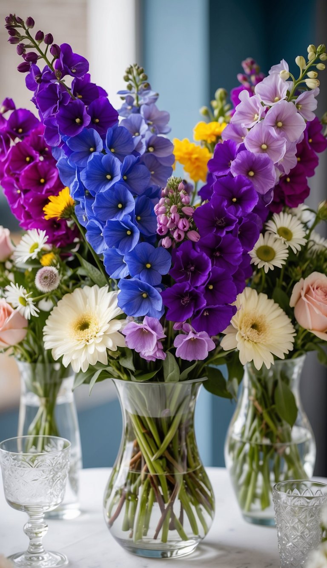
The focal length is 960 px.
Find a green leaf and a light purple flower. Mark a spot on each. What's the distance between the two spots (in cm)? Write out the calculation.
Green leaf: at (285, 402), depth ≈ 133.3 cm
Light purple flower: at (255, 170), depth ≈ 116.3 cm
Gap in the image plane ≈ 31.0 cm
Depth gap = 133.3 - 116.3 = 17.0 cm
Total distance = √(gap in the image plane² + depth gap²) = √(31.0² + 17.0²) = 35.4 cm
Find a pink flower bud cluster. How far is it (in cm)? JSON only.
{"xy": [175, 217], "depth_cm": 110.1}
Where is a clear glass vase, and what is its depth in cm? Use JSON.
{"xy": [158, 473], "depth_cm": 121.6}
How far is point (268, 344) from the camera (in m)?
1.195
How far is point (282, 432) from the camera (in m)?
1.375
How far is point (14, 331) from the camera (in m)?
1.291
